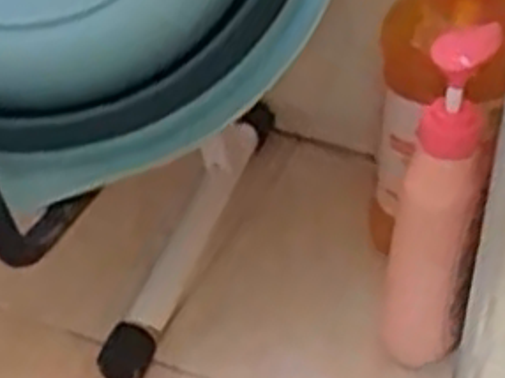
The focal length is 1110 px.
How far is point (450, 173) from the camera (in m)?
0.658
